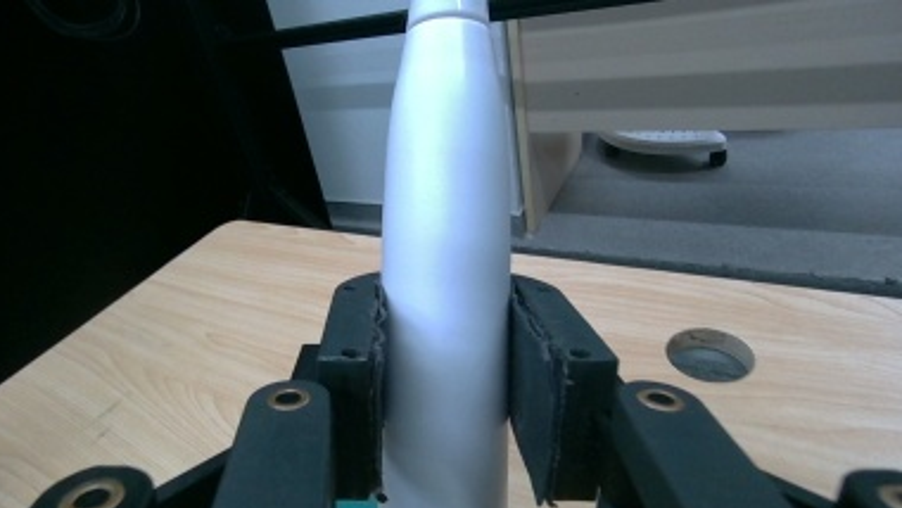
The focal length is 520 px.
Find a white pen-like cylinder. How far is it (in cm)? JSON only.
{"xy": [445, 231], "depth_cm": 9.1}
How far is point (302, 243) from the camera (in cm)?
57.2
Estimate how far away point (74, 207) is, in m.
1.056
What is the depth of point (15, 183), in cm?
95.8
